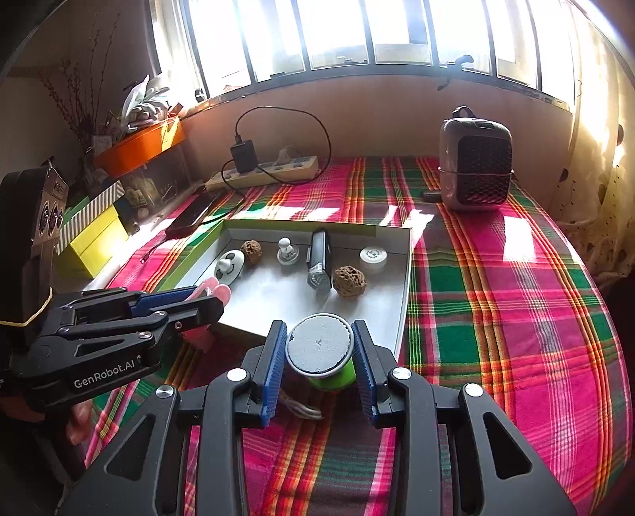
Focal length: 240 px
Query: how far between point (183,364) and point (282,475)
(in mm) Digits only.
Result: 137
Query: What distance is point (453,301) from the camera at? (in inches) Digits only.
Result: 7.8
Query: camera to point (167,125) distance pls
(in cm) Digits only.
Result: 44.8
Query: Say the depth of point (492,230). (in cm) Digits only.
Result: 26.1
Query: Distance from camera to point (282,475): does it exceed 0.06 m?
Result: yep
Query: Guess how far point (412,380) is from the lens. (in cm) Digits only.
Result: 7.0
